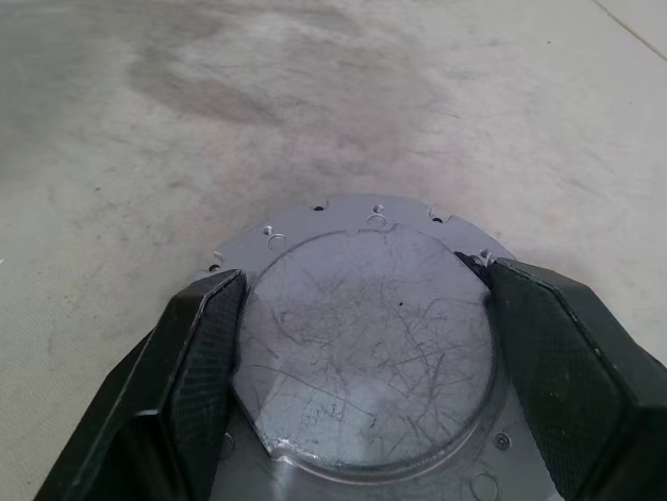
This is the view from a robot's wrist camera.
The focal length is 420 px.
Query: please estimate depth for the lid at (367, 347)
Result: It's roughly 0.090 meters from the lens.
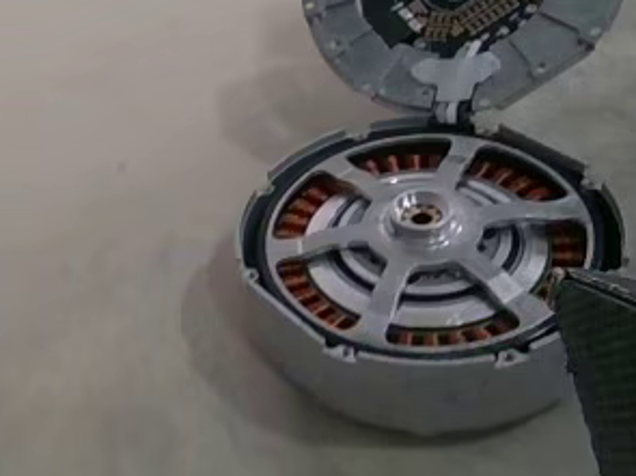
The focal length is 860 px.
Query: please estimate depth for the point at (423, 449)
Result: It's roughly 0.182 meters from the lens.
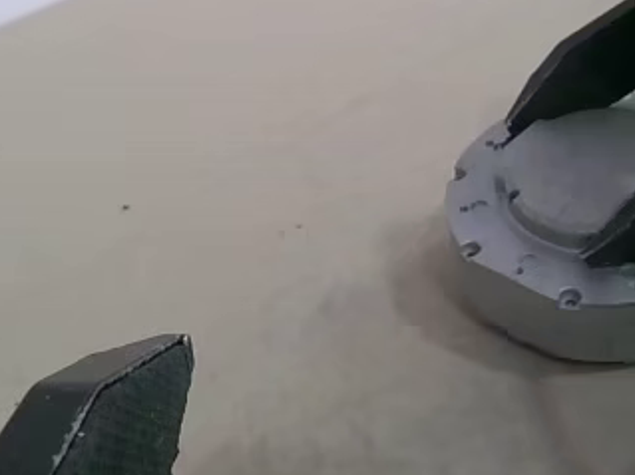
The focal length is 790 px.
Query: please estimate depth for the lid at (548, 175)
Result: It's roughly 0.224 meters from the lens.
